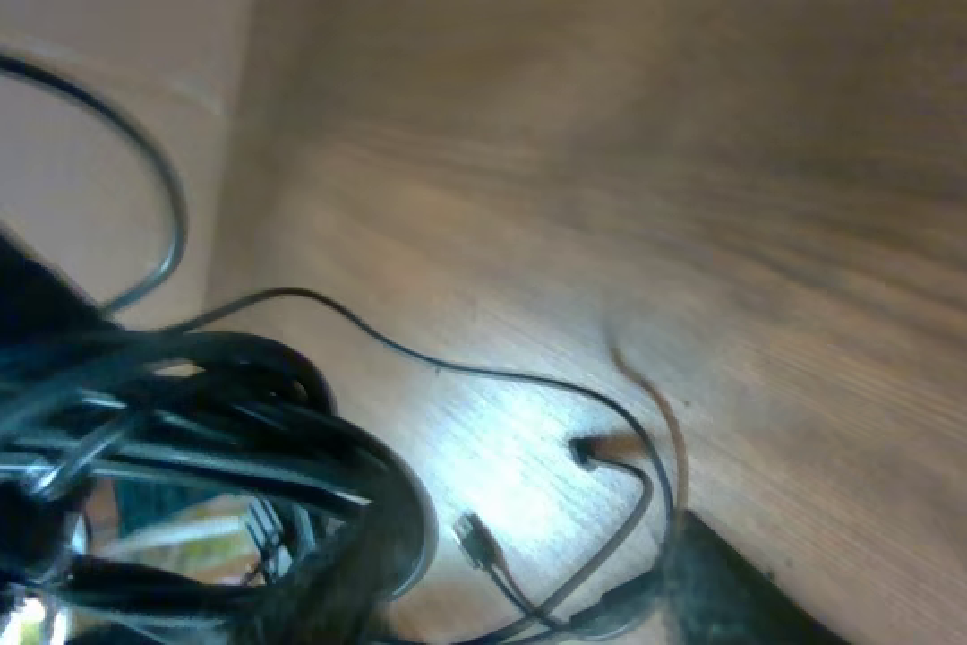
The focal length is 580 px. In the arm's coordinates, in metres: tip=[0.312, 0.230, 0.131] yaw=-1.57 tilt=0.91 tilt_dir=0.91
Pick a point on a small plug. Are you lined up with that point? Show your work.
Small plug: pixel (471, 531)
Spot straight below the gripper: (840, 449)
Offset right in the picture ≈ -0.204 m
Offset up in the picture ≈ -0.069 m
Picture right, in the arm's axes = (cos(yaw), sin(yaw)) = (cos(-1.57), sin(-1.57)) = (0.001, -1.000)
Picture up, in the arm's axes = (-sin(yaw), cos(yaw)) = (1.000, 0.001)
Move = offset right · picture right + offset up · picture up = -0.204 · (0.001, -1.000) + (-0.069) · (1.000, 0.001) = (-0.069, 0.204) m
New position = tip + move = (0.312, 0.230) + (-0.069, 0.204) = (0.243, 0.434) m
Distance to move = √((-0.069)² + 0.204²) = 0.215 m
Lined up (within 0.02 m)? 0.215 ≥ 0.02, so no
